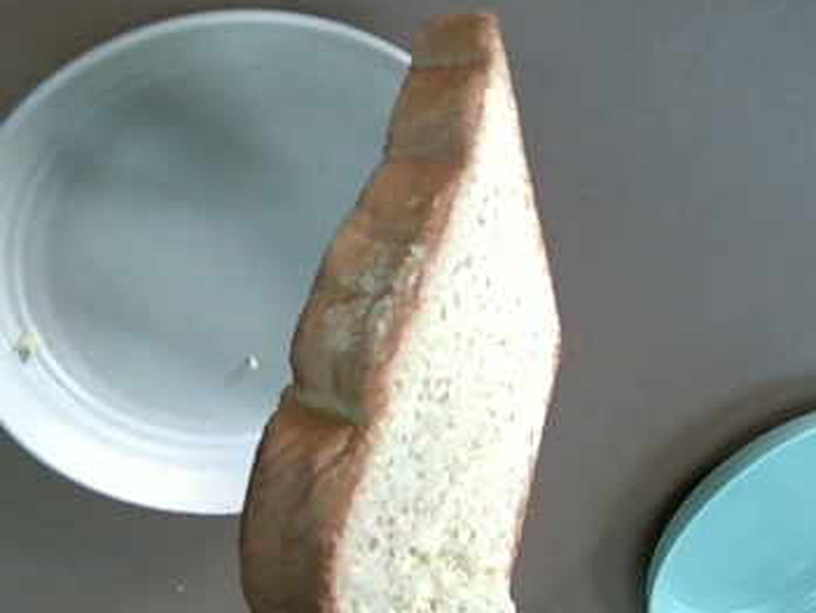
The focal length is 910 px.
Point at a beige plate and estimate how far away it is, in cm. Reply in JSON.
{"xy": [94, 284], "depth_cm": 31.6}
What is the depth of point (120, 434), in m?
0.348
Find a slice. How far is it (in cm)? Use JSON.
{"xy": [419, 394], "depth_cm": 15.2}
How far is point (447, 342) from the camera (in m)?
0.157
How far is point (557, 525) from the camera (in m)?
0.473
